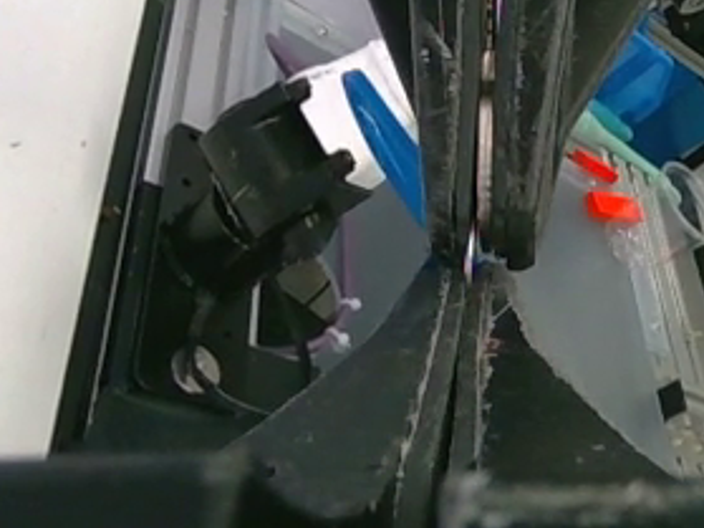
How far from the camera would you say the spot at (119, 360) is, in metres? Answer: Its depth is about 0.577 m.
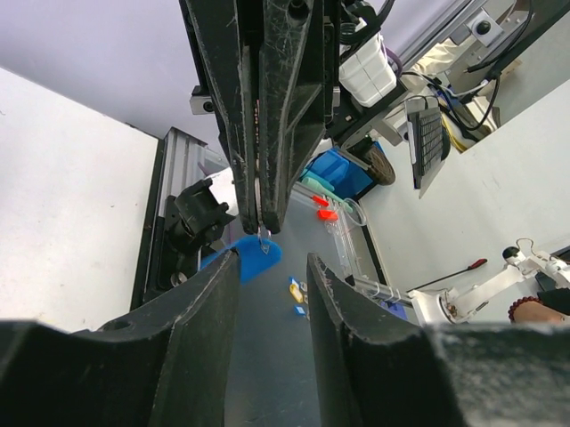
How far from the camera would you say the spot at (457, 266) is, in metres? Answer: Its depth is about 2.207 m.
